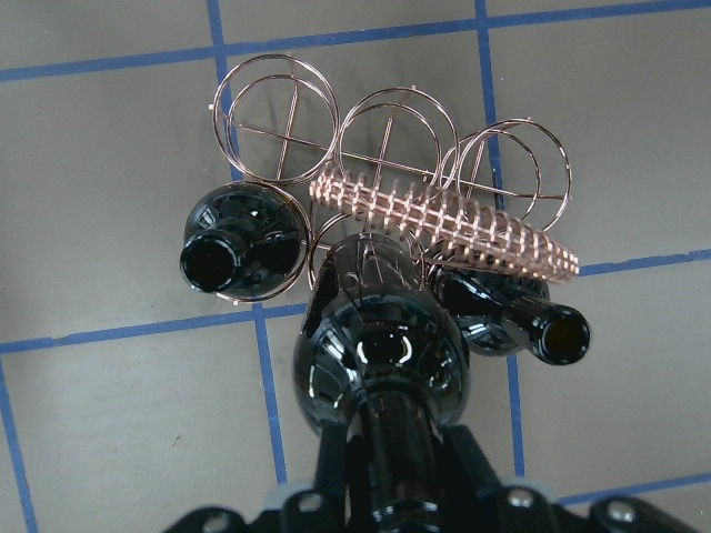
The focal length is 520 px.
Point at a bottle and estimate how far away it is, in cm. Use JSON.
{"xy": [246, 235], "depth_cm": 24.7}
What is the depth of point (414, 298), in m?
0.207
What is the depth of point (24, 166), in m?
0.451
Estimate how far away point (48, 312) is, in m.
0.469
